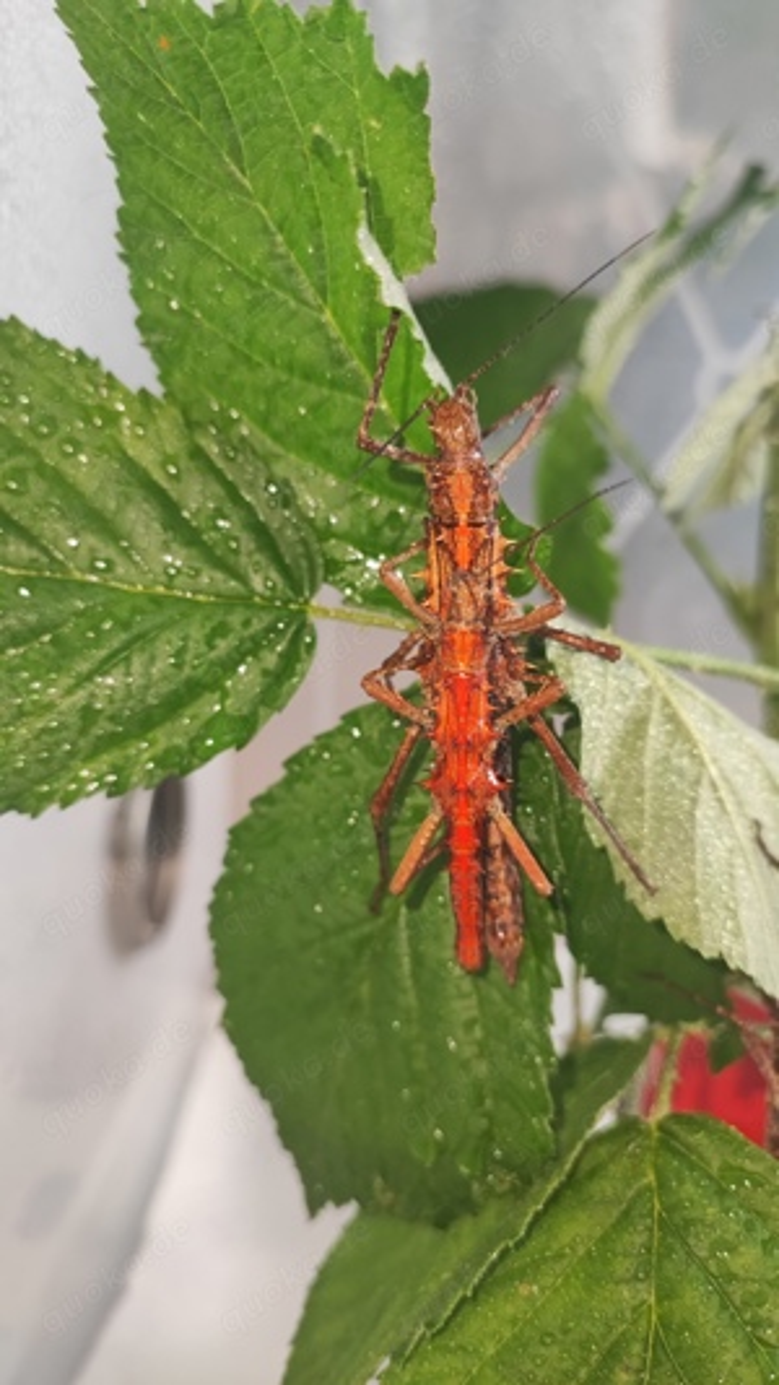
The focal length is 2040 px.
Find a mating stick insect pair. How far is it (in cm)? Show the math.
Pixel: (473, 676)
Edge pixels: (395, 313), (510, 978)
Span in the image = √((510 − 395)² + (978 − 313)²) = 675 px
True span ≈ 8.1 cm
Depth = focal length × true span ÷ span in the image = 2040 × 8.1 ÷ 675 = 24.5 cm
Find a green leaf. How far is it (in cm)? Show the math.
Pixel: (375, 999)
Edge pixels: (286, 770), (463, 1207)
Span in the image = √((463 − 286)² + (1207 − 770)²) = 471 px
True span ≈ 5.8 cm
Depth = focal length × true span ÷ span in the image = 2040 × 5.8 ÷ 471 = 25.1 cm
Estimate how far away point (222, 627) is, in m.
0.238
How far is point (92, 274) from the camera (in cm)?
27.3
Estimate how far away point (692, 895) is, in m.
0.222
